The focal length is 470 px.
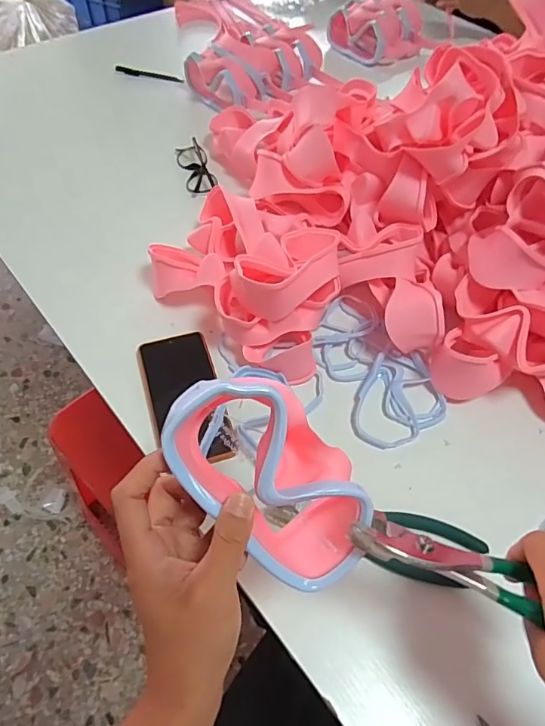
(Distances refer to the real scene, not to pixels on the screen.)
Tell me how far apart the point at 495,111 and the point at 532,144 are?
7.4cm

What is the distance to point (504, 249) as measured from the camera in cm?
51.6

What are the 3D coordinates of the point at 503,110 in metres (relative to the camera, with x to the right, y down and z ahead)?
(0.261, -0.286, 0.536)

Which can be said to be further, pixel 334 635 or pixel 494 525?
pixel 494 525

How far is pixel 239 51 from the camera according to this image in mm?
859

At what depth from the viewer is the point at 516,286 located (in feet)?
1.704

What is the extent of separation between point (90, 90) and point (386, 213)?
2.286ft

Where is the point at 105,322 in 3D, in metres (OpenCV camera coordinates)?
(-0.217, -0.052, 0.615)

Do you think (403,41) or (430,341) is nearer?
(430,341)

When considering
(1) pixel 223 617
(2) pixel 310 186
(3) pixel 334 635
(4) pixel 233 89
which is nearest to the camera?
(1) pixel 223 617

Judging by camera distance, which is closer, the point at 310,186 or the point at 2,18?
the point at 310,186

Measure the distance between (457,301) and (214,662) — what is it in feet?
1.475

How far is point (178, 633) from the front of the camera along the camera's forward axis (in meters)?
0.246

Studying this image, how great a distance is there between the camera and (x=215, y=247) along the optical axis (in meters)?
0.614

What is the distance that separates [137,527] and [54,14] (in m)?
2.438

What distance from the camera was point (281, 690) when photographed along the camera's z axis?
1.751 feet

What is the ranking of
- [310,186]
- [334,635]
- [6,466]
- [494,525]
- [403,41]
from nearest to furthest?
[334,635], [494,525], [310,186], [403,41], [6,466]

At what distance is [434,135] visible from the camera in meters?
0.537

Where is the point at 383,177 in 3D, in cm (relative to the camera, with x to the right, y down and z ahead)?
(14.3, -24.0, 61.5)

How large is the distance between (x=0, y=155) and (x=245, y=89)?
442 millimetres

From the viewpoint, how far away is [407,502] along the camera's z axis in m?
0.475

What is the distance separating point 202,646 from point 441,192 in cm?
56.1

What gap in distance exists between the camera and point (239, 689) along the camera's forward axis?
53.7 cm
